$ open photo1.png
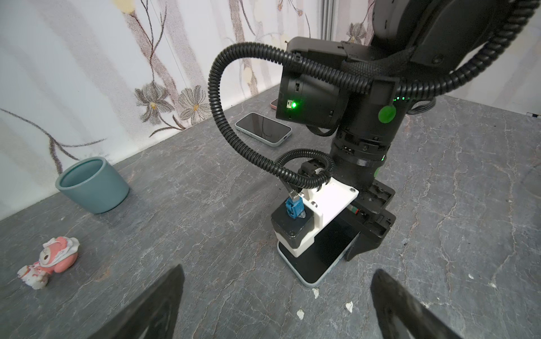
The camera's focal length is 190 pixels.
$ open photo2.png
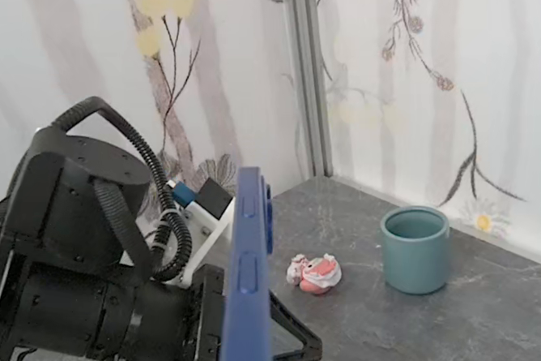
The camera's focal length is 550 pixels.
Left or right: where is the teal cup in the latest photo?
Right.
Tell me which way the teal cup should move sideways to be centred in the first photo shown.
Right.
